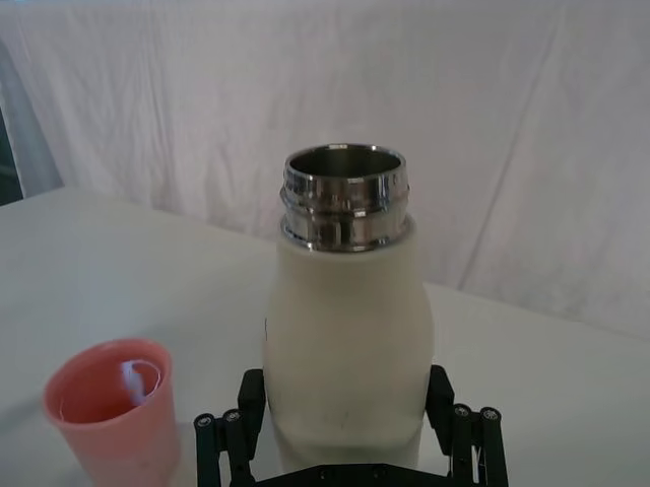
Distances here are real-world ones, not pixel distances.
**Tell me how far it is between point [190, 221] and point [28, 81]. Round it.**
~0.49 m

**Let me know the depth of point [360, 56]. Round it.**
~0.47 m

**Is point [28, 81] or point [190, 221] the nearer one?**
point [190, 221]

**How far into the scene is point [386, 35], counting from the camera? Round it.**
~0.45 m

